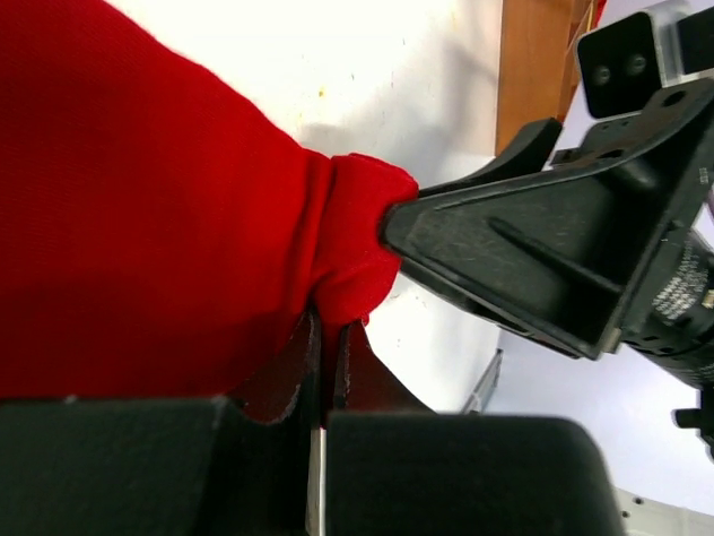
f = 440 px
(1) Please report the distance between the lens and the point at column 101, row 126. No need to be exact. Spell it out.
Solution: eighty millimetres
(2) Which one is closer up, the point at column 429, row 297 or the point at column 600, row 230?
Solution: the point at column 600, row 230
(3) Looking at this photo, what's the depth of the point at column 358, row 178? No need to be exact. Spell it out.
Solution: one hundred thirty-seven millimetres
(4) depth from camera for the point at column 621, row 308
No need to be exact. Spell it out.
Solution: one hundred forty-four millimetres
